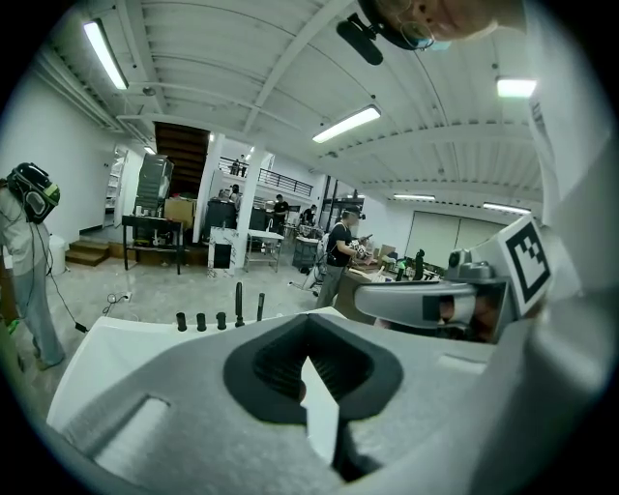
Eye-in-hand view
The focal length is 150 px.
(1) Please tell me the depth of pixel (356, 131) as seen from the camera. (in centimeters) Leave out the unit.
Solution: 216
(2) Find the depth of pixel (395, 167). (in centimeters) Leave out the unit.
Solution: 306
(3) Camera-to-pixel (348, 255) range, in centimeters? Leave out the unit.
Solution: 176
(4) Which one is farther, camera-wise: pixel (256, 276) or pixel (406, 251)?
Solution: pixel (406, 251)
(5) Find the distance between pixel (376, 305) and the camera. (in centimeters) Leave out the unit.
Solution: 12
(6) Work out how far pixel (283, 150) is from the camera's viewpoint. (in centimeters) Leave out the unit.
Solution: 299
